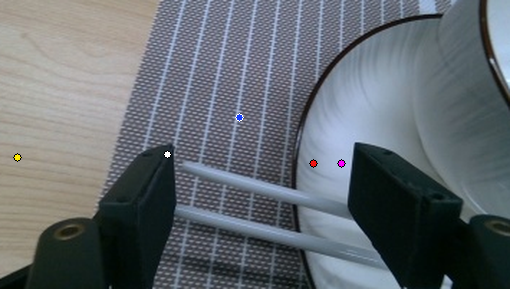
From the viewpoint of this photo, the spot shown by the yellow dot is 5 in away.
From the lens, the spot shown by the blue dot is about 6 in away.
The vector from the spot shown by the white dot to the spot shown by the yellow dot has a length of 3 in.
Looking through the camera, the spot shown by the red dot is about 5 in away.
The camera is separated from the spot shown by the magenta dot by 6 in.
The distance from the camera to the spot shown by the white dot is 3 in.
